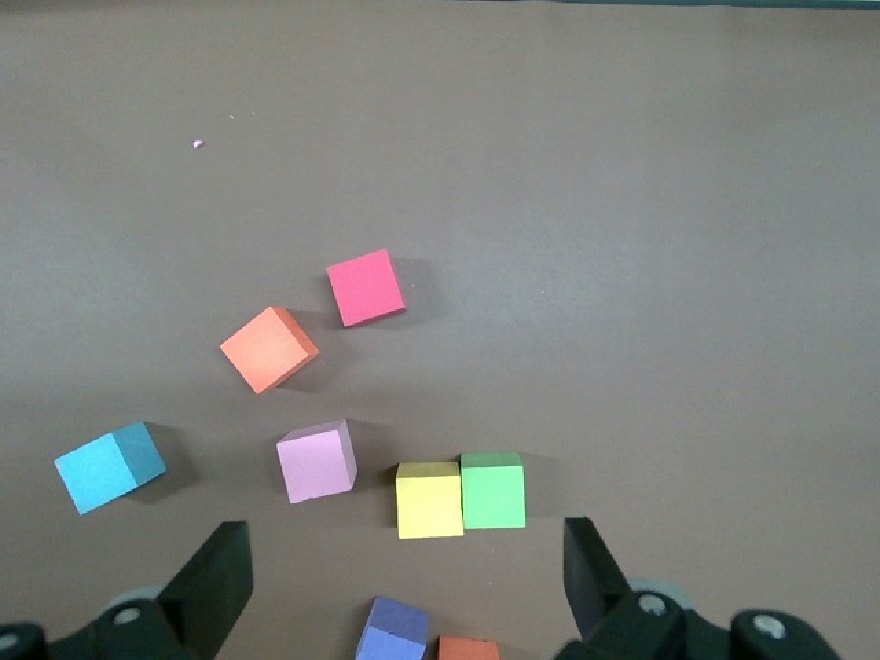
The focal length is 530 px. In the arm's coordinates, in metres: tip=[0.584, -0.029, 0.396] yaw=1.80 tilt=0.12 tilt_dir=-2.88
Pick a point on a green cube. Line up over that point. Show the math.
Green cube: at (492, 475)
Spot straight below the gripper: (431, 389)
Error right in the picture ≈ 0.058 m
Error up in the picture ≈ -0.076 m
Picture right, in the arm's axes = (cos(yaw), sin(yaw)) = (cos(1.80), sin(1.80)) = (-0.227, 0.974)
Picture up, in the arm's axes = (-sin(yaw), cos(yaw)) = (-0.974, -0.227)
Move = error right * picture right + error up * picture up = 0.058 * (-0.227, 0.974) + (-0.076) * (-0.974, -0.227) = (0.061, 0.074) m
New position = tip + move = (0.584, -0.029) + (0.061, 0.074) = (0.645, 0.045) m
Distance to move = sqrt(0.061^2 + 0.074^2) = 0.096 m
Lined up before the move (within 0.02 m)? 0.096 >= 0.02, so no
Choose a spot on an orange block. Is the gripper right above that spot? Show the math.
Orange block: at (270, 349)
Spot straight below the gripper: (431, 389)
Error right in the picture ≈ -0.150 m
Error up in the picture ≈ 0.046 m
Picture right, in the arm's axes = (cos(yaw), sin(yaw)) = (cos(1.80), sin(1.80)) = (-0.227, 0.974)
Picture up, in the arm's axes = (-sin(yaw), cos(yaw)) = (-0.974, -0.227)
Move = error right * picture right + error up * picture up = -0.150 * (-0.227, 0.974) + 0.046 * (-0.974, -0.227) = (-0.011, -0.157) m
New position = tip + move = (0.584, -0.029) + (-0.011, -0.157) = (0.573, -0.186) m
Distance to move = sqrt((-0.011)^2 + (-0.157)^2) = 0.157 m
Lined up (within 0.02 m)? 0.157 >= 0.02, so no
